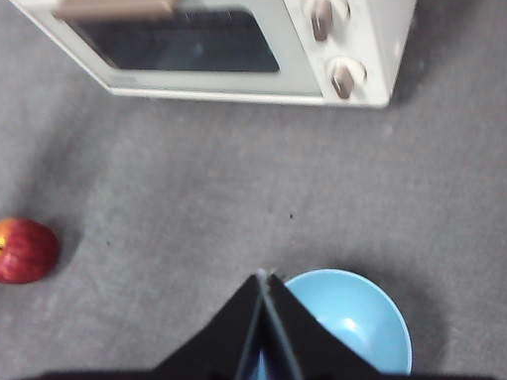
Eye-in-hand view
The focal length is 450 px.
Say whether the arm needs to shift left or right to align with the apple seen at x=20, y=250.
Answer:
left
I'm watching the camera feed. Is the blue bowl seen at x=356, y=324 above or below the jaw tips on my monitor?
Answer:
below
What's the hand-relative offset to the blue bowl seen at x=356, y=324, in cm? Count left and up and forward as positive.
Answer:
(-7.8, -16.5, +20.0)
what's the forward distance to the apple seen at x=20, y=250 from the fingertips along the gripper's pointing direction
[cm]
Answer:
31.6
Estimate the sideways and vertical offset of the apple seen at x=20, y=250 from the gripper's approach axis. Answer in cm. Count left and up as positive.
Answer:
(+26.2, -15.5)
